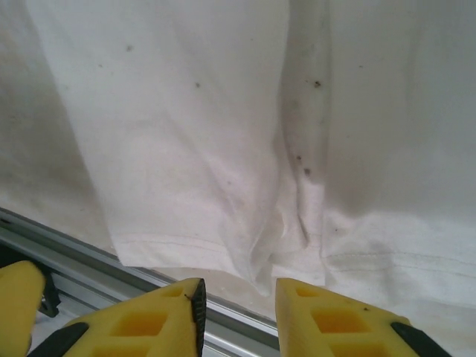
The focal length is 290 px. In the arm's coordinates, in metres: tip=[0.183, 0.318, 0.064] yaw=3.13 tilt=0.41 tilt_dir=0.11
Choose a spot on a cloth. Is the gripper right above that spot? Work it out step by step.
Cloth: at (256, 141)
Where the gripper would land: (284, 206)
Gap right in the image ~ -0.014 m
Gap up in the image ~ 0.030 m
Image right, in the arm's axes = (cos(yaw), sin(yaw)) = (cos(3.13), sin(3.13)) = (-1.000, 0.012)
Image up, in the arm's axes = (-sin(yaw), cos(yaw)) = (-0.012, -1.000)
Move = gap right * image right + gap up * image up = -0.014 * (-1.000, 0.012) + 0.030 * (-0.012, -1.000) = (0.014, -0.030) m
New position = tip + move = (0.183, 0.318) + (0.014, -0.030) = (0.197, 0.288) m
Length of the move = sqrt(0.014**2 + (-0.030)**2) = 0.033 m
Lined up (within 0.02 m)? 0.033 >= 0.02, so no
